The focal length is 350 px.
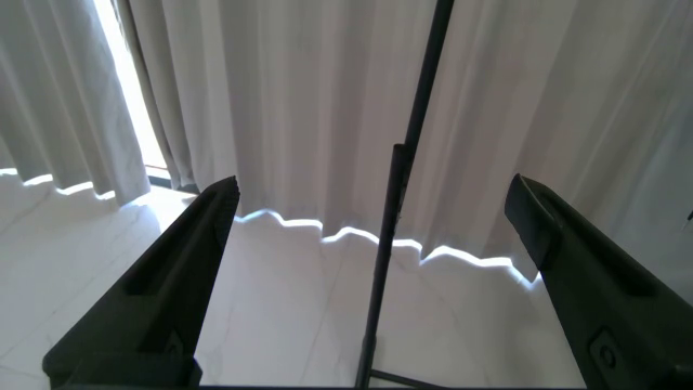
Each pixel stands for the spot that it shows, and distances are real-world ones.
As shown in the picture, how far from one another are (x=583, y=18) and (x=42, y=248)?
75.82 inches

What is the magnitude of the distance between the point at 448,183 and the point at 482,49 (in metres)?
0.47

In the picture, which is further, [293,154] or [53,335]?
[293,154]

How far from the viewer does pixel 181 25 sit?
1.17 meters

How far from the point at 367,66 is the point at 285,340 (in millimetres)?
915

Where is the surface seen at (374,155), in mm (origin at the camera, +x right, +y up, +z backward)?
(113, 151, -1328)

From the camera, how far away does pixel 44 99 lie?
1431 millimetres

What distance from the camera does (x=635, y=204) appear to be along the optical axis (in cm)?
124.4

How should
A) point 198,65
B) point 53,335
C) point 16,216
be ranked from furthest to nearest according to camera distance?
point 16,216
point 198,65
point 53,335

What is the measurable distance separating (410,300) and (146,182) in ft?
4.11

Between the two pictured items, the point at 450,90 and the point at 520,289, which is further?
the point at 520,289

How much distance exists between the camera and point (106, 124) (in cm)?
136.8

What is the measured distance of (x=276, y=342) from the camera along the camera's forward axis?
107.4 centimetres

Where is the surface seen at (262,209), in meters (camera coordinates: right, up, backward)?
(-0.363, -0.062, -1.574)

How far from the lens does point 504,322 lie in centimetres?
121.0

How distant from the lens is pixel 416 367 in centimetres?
104.7

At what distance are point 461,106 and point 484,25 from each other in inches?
9.62

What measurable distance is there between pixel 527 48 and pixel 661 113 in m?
0.43

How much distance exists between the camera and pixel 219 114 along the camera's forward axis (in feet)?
4.32

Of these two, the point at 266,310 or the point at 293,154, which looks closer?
the point at 266,310

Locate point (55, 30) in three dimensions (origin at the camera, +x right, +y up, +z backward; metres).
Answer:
(-1.015, 0.581, -1.227)

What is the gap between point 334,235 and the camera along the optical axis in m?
1.51

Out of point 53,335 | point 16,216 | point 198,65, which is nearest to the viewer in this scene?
point 53,335
